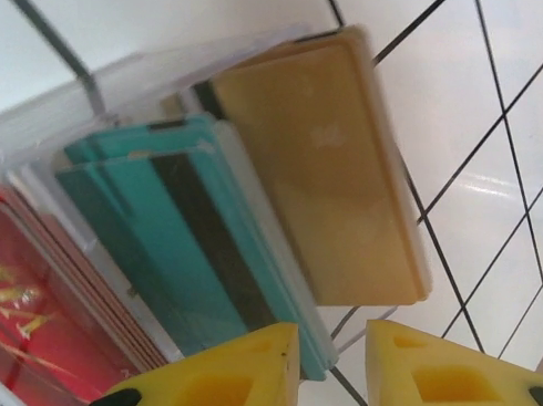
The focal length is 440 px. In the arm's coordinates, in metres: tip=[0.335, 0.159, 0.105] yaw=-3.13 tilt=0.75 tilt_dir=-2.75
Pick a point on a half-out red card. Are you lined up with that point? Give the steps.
Half-out red card: pixel (33, 335)
Where the gripper would land, going straight down: (255, 295)
Gap right in the picture ≈ -0.047 m
Gap up in the picture ≈ -0.003 m
Picture right, in the arm's axes = (cos(yaw), sin(yaw)) = (cos(-3.13), sin(-3.13)) = (-1.000, -0.012)
Picture up, in the arm's axes = (-sin(yaw), cos(yaw)) = (0.012, -1.000)
Move = gap right × picture right + gap up × picture up = -0.047 × (-1.000, -0.012) + (-0.003) × (0.012, -1.000) = (0.047, 0.004) m
New position = tip + move = (0.335, 0.159) + (0.047, 0.004) = (0.382, 0.163) m
Distance to move = √(0.047² + 0.004²) = 0.047 m
Lined up (within 0.02 m)? 0.047 ≥ 0.02, so no
